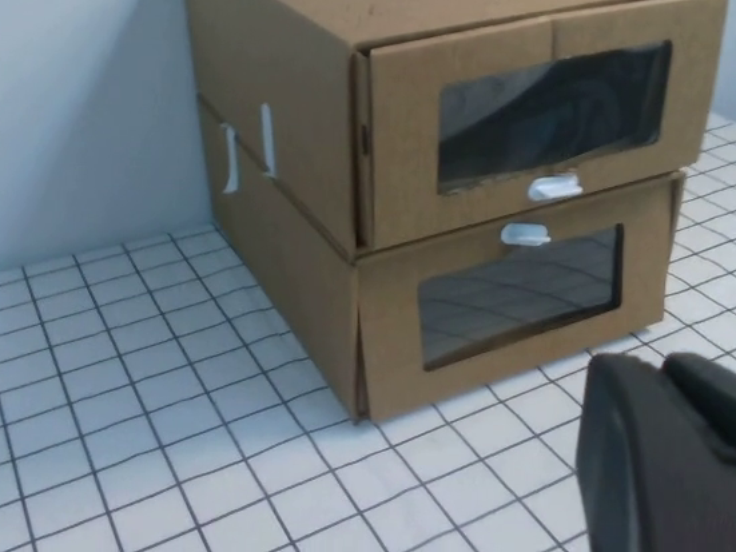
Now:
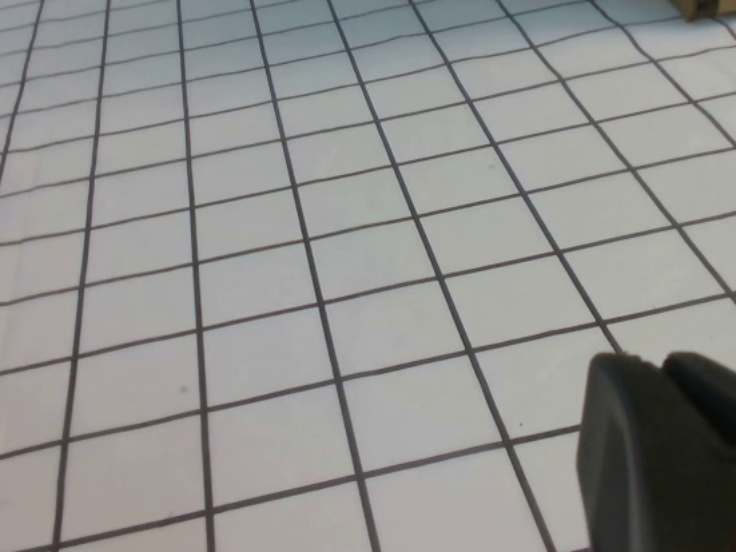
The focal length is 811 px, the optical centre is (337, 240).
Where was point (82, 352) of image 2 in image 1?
out of view
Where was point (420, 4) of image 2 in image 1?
[153, 413]
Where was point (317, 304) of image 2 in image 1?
out of view
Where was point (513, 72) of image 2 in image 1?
[231, 490]
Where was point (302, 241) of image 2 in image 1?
out of view
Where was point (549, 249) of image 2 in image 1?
out of view
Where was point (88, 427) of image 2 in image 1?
out of view
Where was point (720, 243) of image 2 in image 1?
out of view
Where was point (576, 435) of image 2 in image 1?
out of view
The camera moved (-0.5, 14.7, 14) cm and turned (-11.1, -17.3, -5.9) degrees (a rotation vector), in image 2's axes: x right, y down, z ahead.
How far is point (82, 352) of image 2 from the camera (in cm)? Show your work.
In image 1: out of view, so can't triangulate
Estimated depth: about 31.5 cm
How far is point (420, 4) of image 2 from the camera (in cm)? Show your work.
In image 1: (153, 413)
Lens distortion: small
With the camera's turn undone = (153, 413) rotated by (11.1, 17.3, 5.9) degrees = (395, 244)
Shift in y = 244 - 4 = 240 px
Pixels from centre = 244 - 240 = 4 px
Depth = (focal length * move down - pixels from centre * move ahead) / shift = (811 * 14.7 - 4 * 14) / 240 = (11921.7 - 56) / 240 = 11865.7 / 240 = 49.4 cm
